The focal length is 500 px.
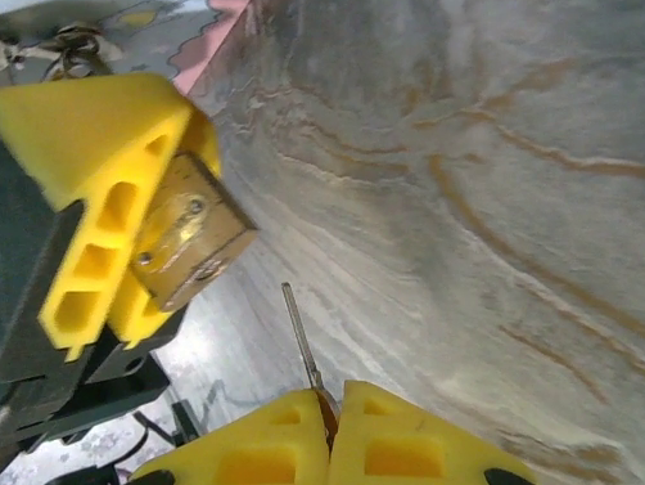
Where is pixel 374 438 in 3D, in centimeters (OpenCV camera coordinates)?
(0.7, 2.8, 7.3)

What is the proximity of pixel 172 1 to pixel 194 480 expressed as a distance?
110 mm

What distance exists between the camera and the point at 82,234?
0.336 ft

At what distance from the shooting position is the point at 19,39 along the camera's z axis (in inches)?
4.71

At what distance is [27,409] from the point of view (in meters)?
0.11

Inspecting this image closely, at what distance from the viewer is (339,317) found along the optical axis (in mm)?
132

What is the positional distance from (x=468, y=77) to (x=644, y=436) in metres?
0.05

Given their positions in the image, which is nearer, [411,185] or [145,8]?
[411,185]

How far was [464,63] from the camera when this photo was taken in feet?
0.24

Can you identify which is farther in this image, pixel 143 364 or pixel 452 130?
pixel 143 364

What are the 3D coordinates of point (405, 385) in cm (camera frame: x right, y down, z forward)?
(1.8, 3.1, 11.1)

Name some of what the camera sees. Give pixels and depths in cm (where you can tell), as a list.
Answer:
- key (300, 335)
- padlock (195, 234): 11.5 cm

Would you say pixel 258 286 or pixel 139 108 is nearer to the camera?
pixel 139 108

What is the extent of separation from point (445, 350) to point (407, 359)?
0.01 metres

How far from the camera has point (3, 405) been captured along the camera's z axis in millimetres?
103

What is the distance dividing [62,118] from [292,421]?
78 mm

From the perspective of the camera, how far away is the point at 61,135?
0.10 meters

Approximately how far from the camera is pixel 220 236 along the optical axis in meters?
0.11
